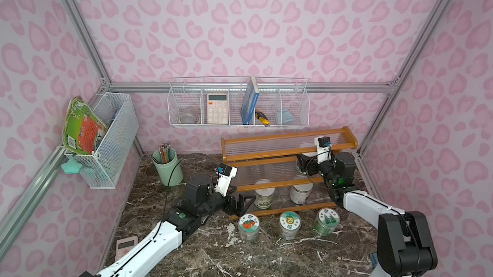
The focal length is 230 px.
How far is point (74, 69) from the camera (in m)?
0.80
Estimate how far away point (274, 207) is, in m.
1.02
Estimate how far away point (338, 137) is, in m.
0.94
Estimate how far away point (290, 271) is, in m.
0.84
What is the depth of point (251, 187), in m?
0.88
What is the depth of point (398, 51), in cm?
88.5
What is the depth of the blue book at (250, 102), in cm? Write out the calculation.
Edge pixels: (244, 124), (256, 80)
Actual size ≈ 18.1 cm
Apparent size = √((256 − 244)² + (124 − 80)²) = 46 px
Depth = focal length × actual size ÷ apparent size = 230 × 18.1 ÷ 46 = 90.5 cm
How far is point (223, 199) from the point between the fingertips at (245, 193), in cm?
10.9
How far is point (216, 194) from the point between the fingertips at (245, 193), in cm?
12.1
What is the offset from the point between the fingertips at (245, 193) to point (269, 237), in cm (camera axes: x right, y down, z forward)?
9.9, 19.2, 16.6
